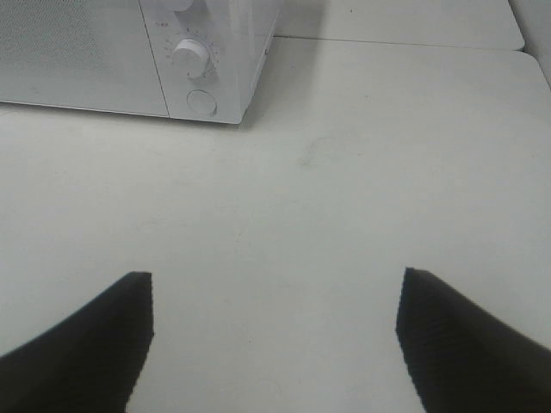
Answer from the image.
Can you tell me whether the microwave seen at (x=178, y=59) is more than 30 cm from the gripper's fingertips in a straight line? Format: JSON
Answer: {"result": true}
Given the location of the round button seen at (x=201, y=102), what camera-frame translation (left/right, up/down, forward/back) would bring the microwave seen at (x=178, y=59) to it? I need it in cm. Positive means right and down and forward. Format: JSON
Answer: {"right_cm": 1.4, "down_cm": 3.3, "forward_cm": 5.9}
